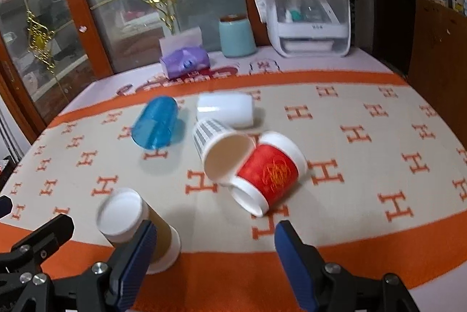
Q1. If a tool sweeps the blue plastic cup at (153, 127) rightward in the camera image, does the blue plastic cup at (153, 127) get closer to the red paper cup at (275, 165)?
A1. yes

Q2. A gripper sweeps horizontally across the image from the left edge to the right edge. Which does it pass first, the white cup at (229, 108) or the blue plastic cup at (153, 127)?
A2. the blue plastic cup

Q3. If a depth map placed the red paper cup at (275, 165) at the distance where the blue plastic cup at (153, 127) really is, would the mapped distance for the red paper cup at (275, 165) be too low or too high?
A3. too high

